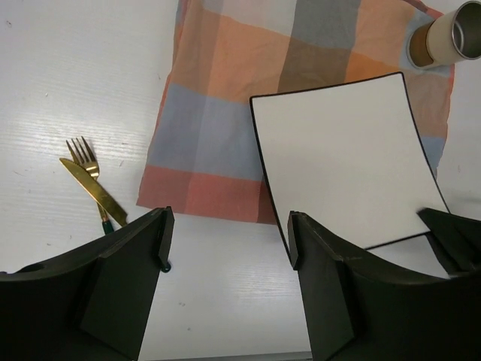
In top-left-origin pixel coordinates, would checking whether the y of the cup exceeds the y of the dark green handle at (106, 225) return true?
No
In a frame centered on the dark green handle with image x pointing right, is the x coordinate of the cup negative or positive?
Positive
For an observer opposite the camera and looking at it, does the dark green handle appear to the right of the cup?
Yes
If the robot collected items in top-down order as shown in the photo, which of the cup or the dark green handle would be collected later?
The dark green handle
